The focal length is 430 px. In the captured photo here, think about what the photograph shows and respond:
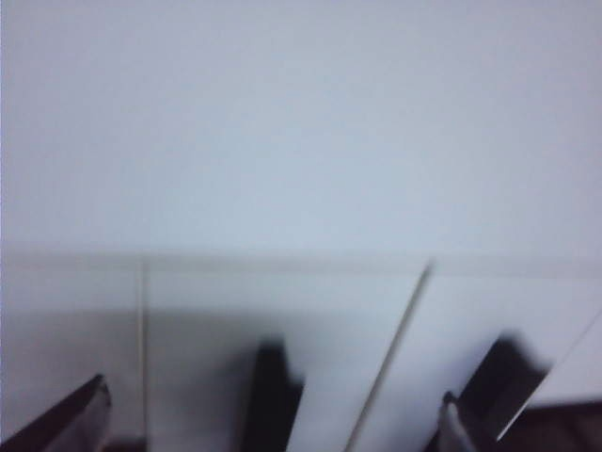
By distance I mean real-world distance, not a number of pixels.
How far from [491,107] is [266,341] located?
0.238 ft

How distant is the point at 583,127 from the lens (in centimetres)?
9.1

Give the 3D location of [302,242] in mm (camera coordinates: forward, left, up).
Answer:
(92, 1, -3)

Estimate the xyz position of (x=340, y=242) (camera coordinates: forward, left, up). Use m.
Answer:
(0.094, -0.007, -0.003)

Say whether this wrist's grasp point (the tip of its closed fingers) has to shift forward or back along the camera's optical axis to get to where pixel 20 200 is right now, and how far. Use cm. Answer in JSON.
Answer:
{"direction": "back", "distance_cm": 2.2}

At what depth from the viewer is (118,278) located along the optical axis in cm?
8.6

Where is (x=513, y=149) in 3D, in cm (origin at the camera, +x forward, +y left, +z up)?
(9.0, -4.3, 1.6)

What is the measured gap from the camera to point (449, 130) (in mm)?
84

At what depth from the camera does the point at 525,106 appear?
8.5 cm

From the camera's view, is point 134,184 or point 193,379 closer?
point 134,184

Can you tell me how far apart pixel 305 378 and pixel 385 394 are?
3.0 centimetres

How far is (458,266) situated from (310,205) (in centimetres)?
4.4

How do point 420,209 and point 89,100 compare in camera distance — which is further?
point 420,209

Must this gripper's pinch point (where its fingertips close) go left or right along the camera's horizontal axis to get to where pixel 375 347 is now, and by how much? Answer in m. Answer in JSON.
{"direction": "right", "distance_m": 0.028}

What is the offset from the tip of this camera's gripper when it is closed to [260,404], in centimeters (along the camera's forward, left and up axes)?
(1.1, 0.3, -0.6)

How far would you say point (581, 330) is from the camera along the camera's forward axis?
13.7 cm

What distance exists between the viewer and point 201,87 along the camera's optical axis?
69 millimetres

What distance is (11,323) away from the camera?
87mm

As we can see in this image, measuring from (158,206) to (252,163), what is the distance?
0.019m

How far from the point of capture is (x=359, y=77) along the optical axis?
74mm

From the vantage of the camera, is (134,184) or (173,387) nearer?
(134,184)

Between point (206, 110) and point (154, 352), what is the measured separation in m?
0.060

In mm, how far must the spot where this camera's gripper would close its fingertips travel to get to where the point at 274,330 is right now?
16

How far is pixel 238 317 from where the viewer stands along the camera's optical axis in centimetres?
10.0

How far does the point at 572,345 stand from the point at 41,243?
6.02 inches
